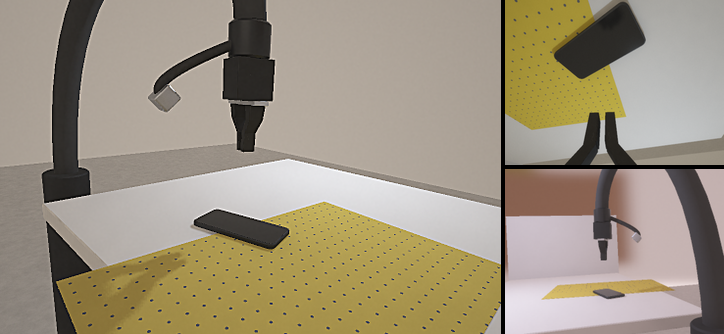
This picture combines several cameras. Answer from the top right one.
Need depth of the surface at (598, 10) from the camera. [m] I'd say 0.17 metres.
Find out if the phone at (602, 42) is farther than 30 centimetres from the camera no
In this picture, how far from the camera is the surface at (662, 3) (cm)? It's roughly 16 centimetres from the lens.
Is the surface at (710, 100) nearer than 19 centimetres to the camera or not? no
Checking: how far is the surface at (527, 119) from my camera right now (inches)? About 14 inches.
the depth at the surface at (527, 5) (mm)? Depth: 162 millimetres.
